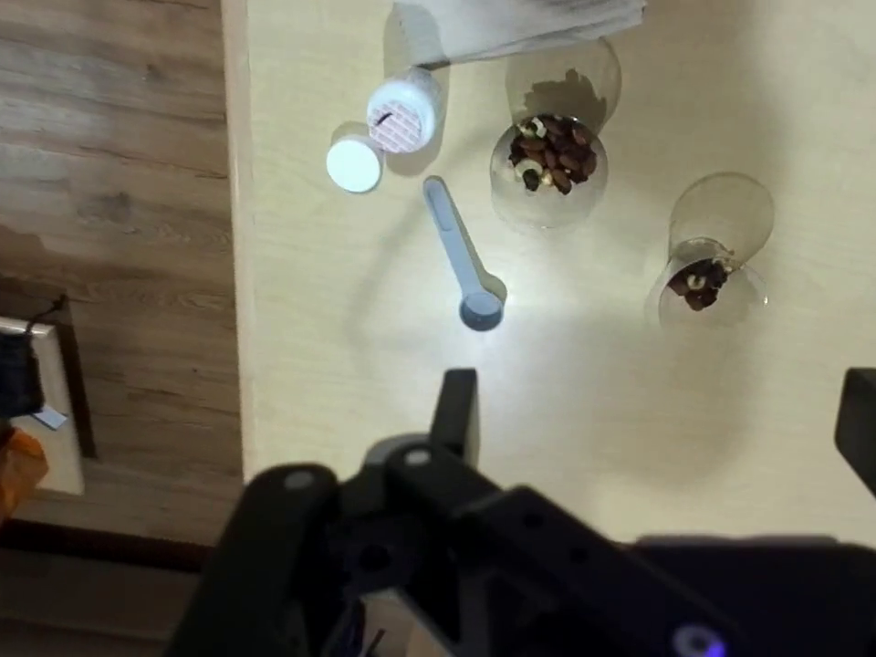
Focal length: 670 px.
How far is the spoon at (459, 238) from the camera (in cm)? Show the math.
Actual span ~ 14.2 cm
Endpoints: (442, 181), (488, 330)
Span in pixels = sqrt((488 - 442)**2 + (330 - 181)**2) = 156 px
Distance = focal length * actual span / span in pixels = 670 * 14.2 / 156 = 61.0 cm
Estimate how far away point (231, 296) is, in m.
1.52
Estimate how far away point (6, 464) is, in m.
1.52
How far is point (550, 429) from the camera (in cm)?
70.8
